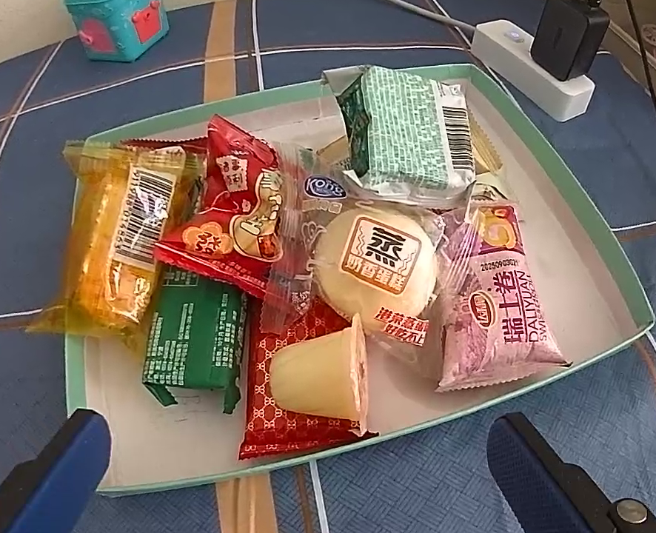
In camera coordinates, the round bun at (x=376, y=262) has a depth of 0.18 m.
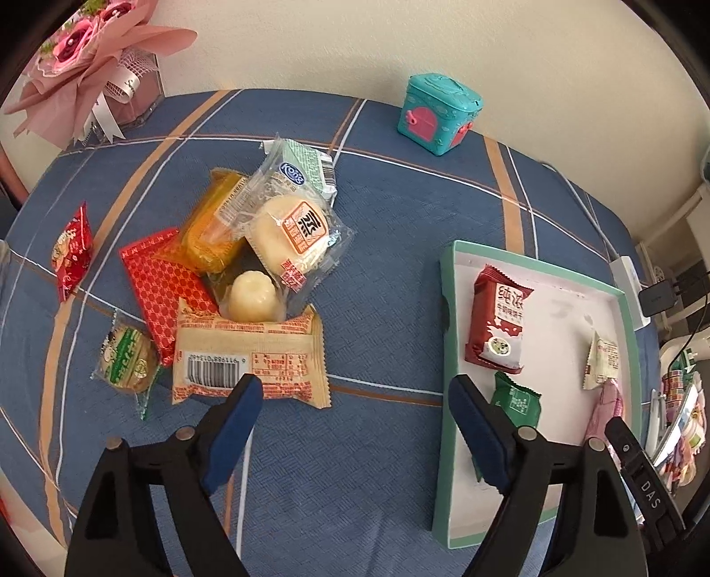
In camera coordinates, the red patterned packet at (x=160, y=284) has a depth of 0.17 m.
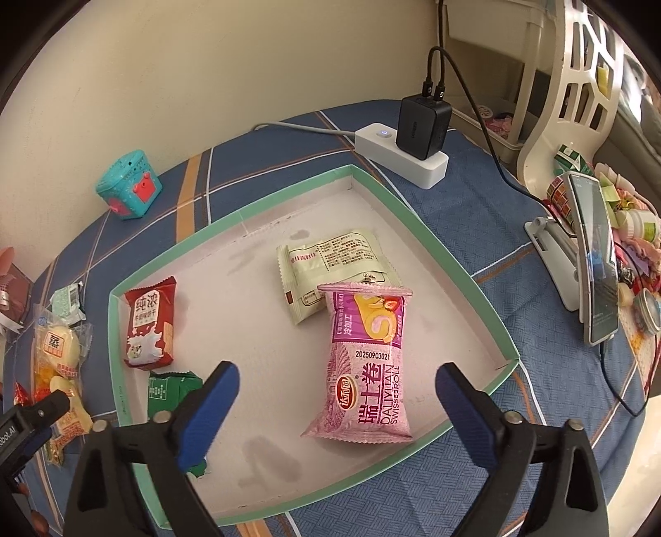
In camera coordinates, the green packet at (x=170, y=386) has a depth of 0.14 m.
